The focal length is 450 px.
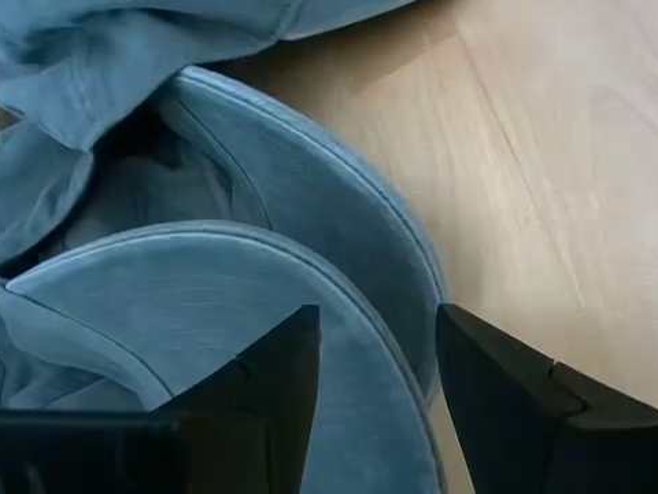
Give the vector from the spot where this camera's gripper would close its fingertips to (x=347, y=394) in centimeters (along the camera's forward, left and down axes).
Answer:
(0.6, 0.5, 1.8)

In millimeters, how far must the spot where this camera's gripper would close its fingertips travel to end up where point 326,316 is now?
12

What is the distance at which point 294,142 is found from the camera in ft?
0.446

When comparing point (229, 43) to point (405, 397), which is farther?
point (229, 43)

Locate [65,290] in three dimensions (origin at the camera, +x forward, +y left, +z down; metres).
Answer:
(0.145, 0.087, 0.014)

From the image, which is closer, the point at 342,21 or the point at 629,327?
the point at 629,327

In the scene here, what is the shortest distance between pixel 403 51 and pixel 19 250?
0.190 metres

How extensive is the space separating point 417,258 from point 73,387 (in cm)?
15.6

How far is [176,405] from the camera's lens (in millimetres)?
61

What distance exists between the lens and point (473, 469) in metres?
0.078

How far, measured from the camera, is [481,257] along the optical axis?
15.0 cm

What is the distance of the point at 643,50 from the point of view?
0.452 feet

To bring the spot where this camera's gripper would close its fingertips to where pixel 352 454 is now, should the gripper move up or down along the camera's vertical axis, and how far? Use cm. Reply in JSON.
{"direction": "down", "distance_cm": 3.5}

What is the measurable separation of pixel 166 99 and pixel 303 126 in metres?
0.064

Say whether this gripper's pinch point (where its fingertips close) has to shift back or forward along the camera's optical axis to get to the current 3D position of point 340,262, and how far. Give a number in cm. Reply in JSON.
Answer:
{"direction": "forward", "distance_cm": 3.9}

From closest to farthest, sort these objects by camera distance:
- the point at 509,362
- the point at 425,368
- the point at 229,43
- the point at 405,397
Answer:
the point at 509,362 < the point at 405,397 < the point at 425,368 < the point at 229,43

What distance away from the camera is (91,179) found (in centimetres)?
20.0

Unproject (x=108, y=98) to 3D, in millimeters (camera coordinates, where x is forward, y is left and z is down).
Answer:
(162, 81, -55)

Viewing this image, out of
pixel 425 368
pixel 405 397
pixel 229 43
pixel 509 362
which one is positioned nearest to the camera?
pixel 509 362

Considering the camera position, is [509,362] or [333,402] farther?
[333,402]

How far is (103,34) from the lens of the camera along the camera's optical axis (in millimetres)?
156

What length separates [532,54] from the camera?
0.154 meters

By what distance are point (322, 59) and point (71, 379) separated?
0.571 ft

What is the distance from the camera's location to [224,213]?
19.8cm

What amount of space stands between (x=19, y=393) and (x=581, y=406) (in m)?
0.225

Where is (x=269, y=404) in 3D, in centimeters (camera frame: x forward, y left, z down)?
(6.2, 0.8, 2.2)

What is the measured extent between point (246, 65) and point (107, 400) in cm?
16.3
